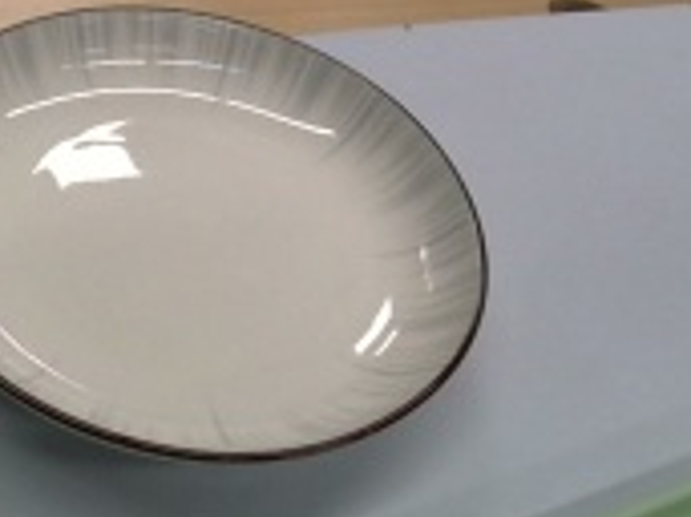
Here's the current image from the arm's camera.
- Tell me if the point at (551, 317) is nearer to the camera than 140 millimetres.
- no
- Could you work out the distance between the point at (398, 66) and the point at (167, 276)? In millimeters, please. Roughly is fine. Tell me briefly.
- The distance is about 170 millimetres.
- What's the camera depth reading for the point at (115, 466)? In millimeters, please. Roughly is fine. Tell me briefly.
- Roughly 229 millimetres from the viewpoint.
- Tell me how far into the scene the point at (167, 276) sits, measured from the camera. In millimeters, please. Roughly is fine. Tell me briefly.
- Somewhere near 273 millimetres.
- I want to know how far the point at (672, 482) is from the point at (103, 187). In millimeters, please. Roughly is fine. Tell me briefly.
- Around 199 millimetres.
- Estimate the distance between the camera and the point at (195, 127). In millimeters, please. Roughly is fine. Tell me briefly.
- Maybe 317 millimetres.
- What's the distance to the point at (672, 482) from the camera position? In millimeters, please. Roughly is fine. Tell me briefly.
- It's 288 millimetres away.
